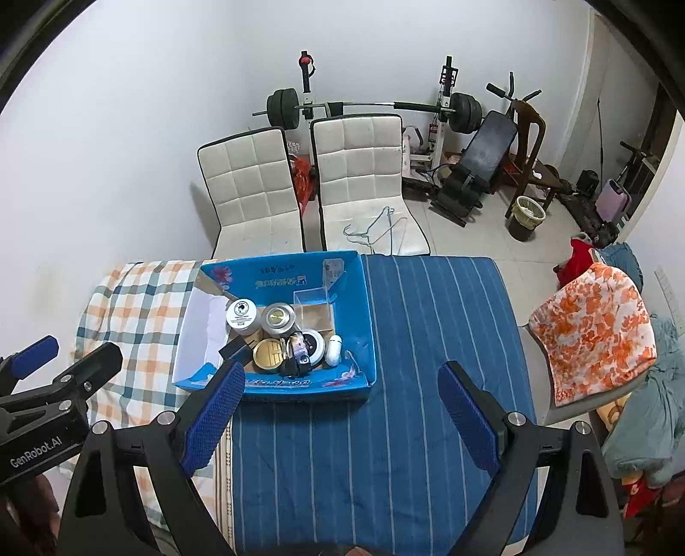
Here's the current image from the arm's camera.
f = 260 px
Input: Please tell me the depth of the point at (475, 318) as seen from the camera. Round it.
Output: 53 cm
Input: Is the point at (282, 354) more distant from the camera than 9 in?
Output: Yes
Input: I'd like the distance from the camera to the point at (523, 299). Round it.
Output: 136 cm
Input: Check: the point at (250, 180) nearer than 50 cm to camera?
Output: No
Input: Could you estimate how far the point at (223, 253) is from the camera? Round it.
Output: 111 cm
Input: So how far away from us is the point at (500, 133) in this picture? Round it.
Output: 138 cm
